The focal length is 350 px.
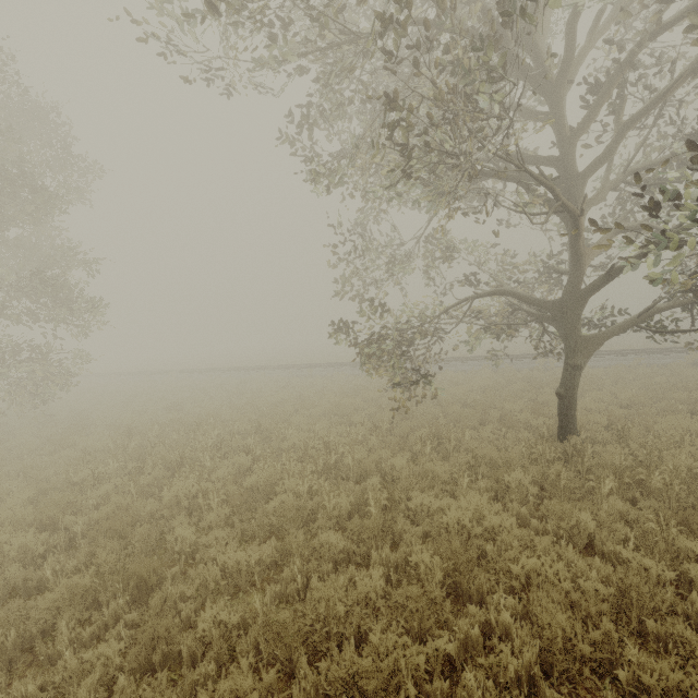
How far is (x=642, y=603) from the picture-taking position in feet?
12.4

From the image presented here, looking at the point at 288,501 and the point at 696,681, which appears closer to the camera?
the point at 696,681

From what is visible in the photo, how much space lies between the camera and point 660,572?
161 inches

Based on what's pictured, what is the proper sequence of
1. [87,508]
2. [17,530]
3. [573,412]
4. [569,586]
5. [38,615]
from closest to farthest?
[569,586] < [38,615] < [17,530] < [87,508] < [573,412]

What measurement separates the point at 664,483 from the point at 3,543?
11.1 meters

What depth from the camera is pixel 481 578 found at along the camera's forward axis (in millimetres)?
4324

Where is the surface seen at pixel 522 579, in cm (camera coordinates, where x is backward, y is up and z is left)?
(-421, -279, -210)

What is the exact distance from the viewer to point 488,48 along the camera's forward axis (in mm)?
4691

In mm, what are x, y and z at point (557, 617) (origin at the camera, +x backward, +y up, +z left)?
(-3381, -2604, -2023)

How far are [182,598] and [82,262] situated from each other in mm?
13764

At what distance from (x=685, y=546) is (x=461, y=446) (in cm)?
432

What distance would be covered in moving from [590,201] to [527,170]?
329 cm

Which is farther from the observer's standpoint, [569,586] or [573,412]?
[573,412]

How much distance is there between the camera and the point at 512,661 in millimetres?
3234

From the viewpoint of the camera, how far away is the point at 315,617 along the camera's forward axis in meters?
3.77

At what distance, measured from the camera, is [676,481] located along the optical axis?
18.4ft

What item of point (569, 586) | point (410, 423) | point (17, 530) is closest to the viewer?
point (569, 586)

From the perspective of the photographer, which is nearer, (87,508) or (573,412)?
(87,508)

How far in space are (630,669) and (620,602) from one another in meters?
0.74

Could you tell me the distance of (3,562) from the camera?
5.48m

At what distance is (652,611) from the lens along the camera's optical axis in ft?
12.6

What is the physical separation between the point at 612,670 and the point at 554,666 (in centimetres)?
63

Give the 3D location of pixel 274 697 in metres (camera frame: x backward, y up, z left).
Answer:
(-3.07, -3.06, 0.66)
